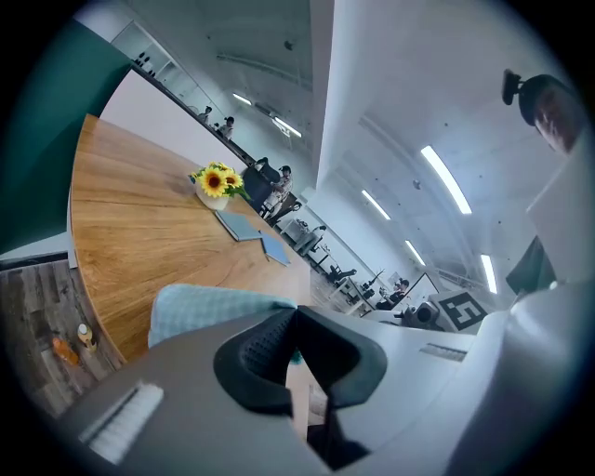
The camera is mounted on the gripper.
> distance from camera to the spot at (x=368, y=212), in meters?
4.80 metres
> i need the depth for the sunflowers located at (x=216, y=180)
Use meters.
0.41 metres
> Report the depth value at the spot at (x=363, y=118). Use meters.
2.23 metres
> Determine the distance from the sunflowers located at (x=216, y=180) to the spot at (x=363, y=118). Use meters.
3.33 metres
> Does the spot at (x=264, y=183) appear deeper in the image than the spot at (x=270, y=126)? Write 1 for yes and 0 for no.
0
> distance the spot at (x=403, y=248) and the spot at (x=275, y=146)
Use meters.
6.20 metres
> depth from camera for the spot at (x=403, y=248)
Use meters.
4.65 metres
